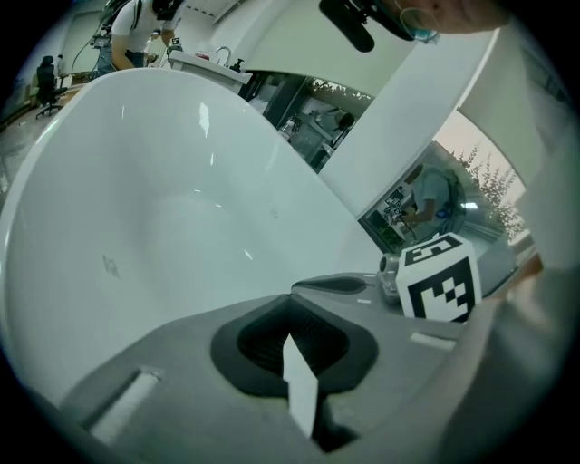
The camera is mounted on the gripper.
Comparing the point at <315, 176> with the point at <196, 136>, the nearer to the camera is the point at <315, 176>.
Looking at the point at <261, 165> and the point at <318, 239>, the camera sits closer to the point at <318, 239>.
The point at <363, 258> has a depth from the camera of 37.6 centimeters.
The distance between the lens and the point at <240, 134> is 56.4 centimeters.
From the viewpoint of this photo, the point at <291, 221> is 50.4 centimeters away.
